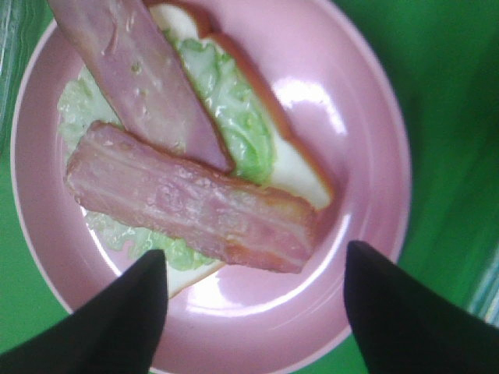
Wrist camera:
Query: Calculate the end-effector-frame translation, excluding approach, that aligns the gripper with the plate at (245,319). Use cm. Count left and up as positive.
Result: +0.1, -8.1
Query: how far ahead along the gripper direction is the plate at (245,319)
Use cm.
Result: 7.2
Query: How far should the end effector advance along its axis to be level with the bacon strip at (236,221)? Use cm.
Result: 7.0
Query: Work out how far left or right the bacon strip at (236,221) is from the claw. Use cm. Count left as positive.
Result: +0.5
